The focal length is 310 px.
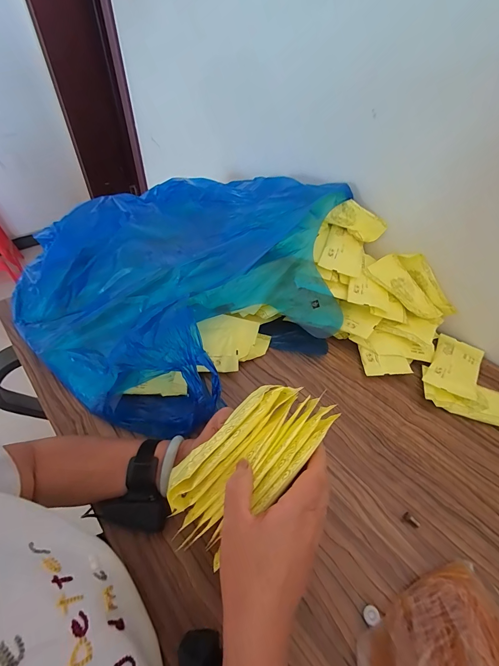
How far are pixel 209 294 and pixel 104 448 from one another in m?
0.301

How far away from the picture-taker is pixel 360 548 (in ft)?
1.218

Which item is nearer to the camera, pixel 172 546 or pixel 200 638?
pixel 200 638

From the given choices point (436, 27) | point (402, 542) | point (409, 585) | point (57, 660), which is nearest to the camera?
point (57, 660)

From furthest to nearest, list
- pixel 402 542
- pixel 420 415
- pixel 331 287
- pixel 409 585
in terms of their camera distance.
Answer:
pixel 331 287, pixel 420 415, pixel 402 542, pixel 409 585

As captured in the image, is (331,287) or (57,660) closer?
(57,660)

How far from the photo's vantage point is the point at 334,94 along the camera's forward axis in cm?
120.5

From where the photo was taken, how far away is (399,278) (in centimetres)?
63.9

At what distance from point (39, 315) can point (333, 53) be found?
1330mm

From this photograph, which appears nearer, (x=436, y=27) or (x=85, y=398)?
(x=85, y=398)

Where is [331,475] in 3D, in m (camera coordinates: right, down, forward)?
(0.118, 0.207, 0.433)

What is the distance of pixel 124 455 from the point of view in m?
0.390

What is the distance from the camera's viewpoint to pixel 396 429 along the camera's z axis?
48.9cm

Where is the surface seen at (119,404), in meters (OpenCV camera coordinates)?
(-0.203, 0.112, 0.481)

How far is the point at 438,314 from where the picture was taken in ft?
2.084

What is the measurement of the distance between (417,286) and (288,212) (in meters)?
0.310

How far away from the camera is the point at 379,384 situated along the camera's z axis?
55.0 centimetres

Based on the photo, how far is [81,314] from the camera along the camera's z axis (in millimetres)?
578

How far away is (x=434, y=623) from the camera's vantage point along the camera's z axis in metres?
0.308

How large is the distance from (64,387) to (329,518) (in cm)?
45.9

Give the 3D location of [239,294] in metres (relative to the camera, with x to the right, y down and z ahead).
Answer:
(-0.019, -0.072, 0.581)

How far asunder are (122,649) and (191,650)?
5.9 cm

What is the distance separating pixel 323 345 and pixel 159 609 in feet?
1.546
